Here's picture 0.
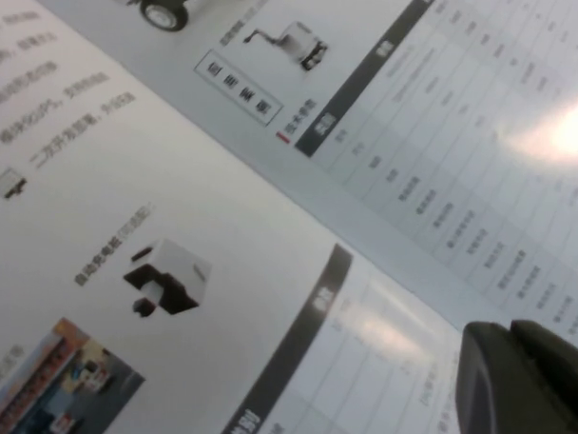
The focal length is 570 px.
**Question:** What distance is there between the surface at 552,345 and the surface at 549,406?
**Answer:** approx. 2.1 centimeters

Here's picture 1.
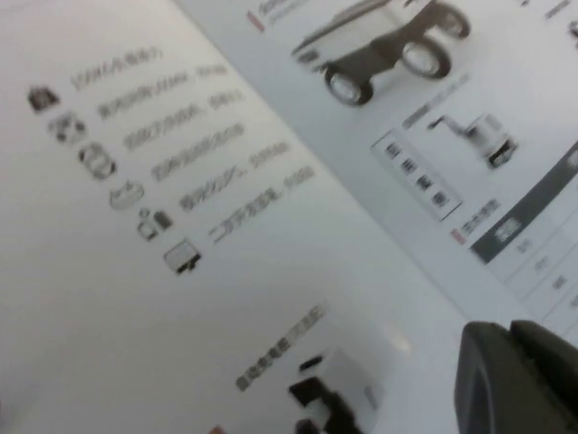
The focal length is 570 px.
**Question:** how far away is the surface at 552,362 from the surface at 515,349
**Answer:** approx. 0.6 centimeters

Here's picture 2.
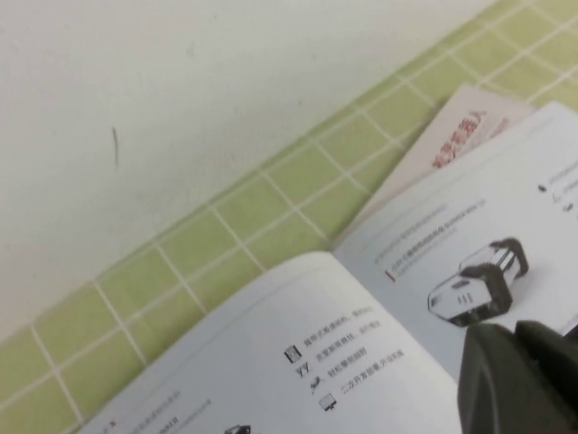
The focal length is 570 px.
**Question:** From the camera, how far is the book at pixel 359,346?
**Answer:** approx. 33.2 centimeters

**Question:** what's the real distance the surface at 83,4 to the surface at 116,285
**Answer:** approx. 20.0 centimeters

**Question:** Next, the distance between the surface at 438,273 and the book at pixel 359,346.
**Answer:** approx. 7.5 centimeters

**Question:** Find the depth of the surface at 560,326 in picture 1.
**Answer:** approx. 19.7 centimeters

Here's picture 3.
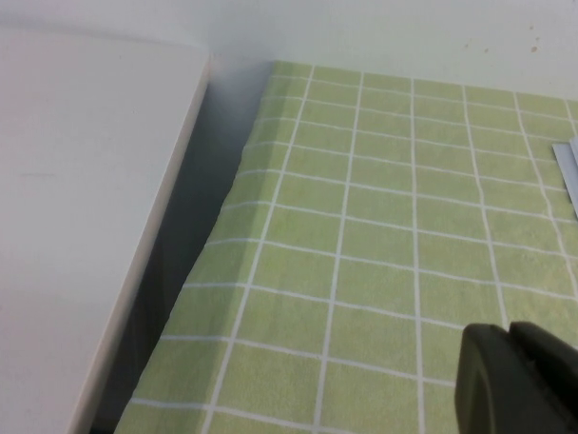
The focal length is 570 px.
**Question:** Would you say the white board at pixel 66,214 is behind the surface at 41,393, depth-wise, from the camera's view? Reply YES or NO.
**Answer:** YES

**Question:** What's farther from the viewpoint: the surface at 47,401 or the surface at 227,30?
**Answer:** the surface at 227,30

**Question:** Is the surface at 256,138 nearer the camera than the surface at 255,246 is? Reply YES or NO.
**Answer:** NO

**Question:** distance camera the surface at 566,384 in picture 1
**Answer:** approx. 8.8 centimeters

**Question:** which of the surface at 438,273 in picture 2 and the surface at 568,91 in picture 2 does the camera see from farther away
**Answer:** the surface at 568,91 in picture 2

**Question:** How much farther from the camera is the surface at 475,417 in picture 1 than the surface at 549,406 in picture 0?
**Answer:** 2.3 centimeters

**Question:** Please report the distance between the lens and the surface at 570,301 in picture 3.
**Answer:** approx. 34.9 centimeters

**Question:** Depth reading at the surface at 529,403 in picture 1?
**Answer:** approx. 8.1 centimeters

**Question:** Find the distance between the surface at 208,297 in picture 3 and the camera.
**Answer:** approx. 32.5 centimeters

